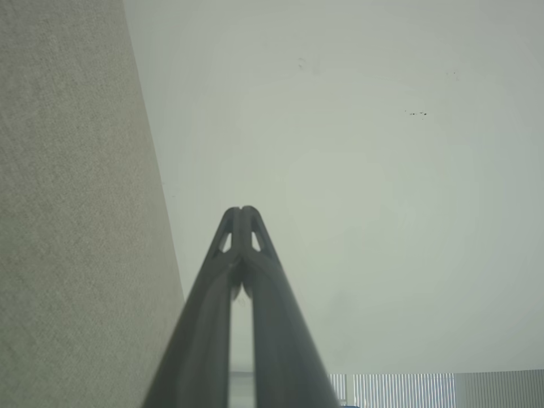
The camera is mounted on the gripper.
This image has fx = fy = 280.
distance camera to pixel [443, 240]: 74 cm
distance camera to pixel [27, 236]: 16 cm
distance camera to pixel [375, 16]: 47 cm
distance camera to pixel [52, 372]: 18 cm
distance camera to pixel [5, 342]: 14 cm
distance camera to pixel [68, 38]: 19 cm
